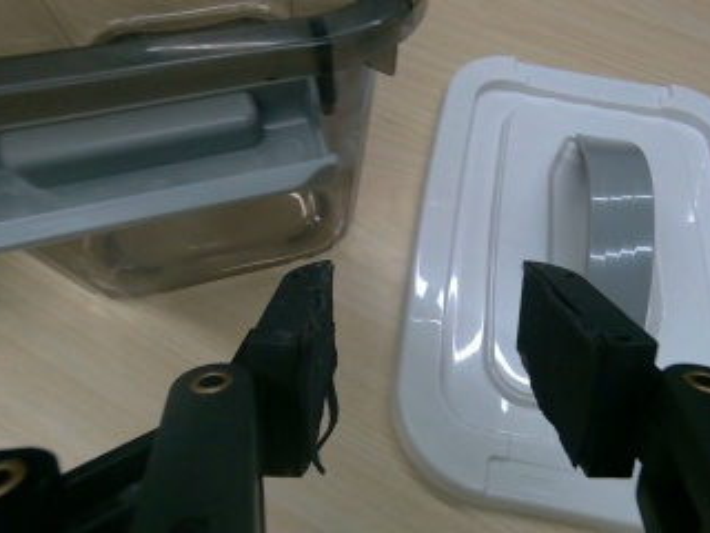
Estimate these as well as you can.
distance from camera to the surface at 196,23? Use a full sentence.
Measured from the camera, the surface at 196,23 is 313 millimetres away.
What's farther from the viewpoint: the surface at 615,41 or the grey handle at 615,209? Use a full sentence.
Of the surface at 615,41 and the grey handle at 615,209, the camera is farther from the surface at 615,41.
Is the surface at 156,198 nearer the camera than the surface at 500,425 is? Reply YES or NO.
YES
